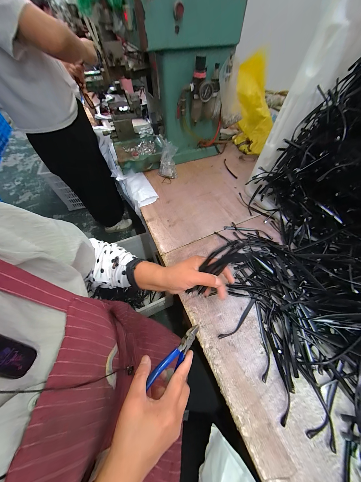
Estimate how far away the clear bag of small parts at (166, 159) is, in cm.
56.9
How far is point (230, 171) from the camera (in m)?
0.635
